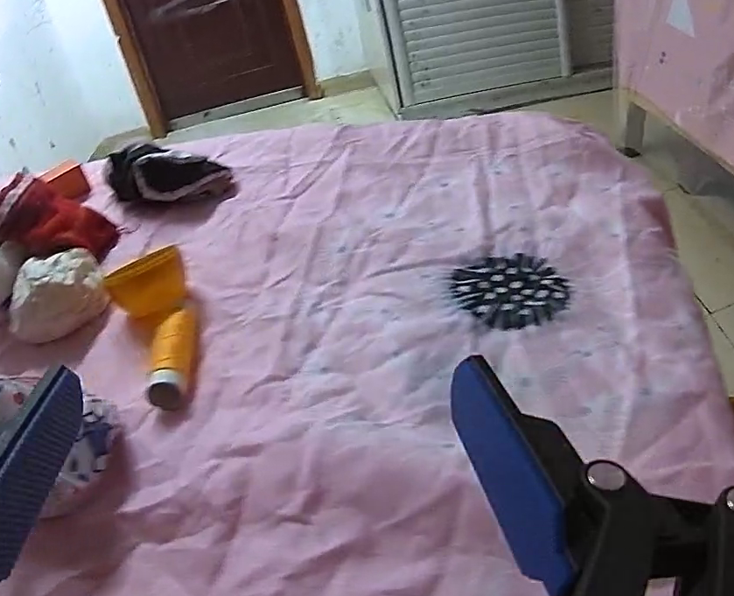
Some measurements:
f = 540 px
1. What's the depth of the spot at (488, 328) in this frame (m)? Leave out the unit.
0.208
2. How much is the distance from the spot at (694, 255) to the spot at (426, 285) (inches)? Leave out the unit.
53.9
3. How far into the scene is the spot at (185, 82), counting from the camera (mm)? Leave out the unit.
2439
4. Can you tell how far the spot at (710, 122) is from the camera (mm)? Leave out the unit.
1161
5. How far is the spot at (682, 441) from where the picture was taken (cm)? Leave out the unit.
15.4
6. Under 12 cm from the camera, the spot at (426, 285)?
no
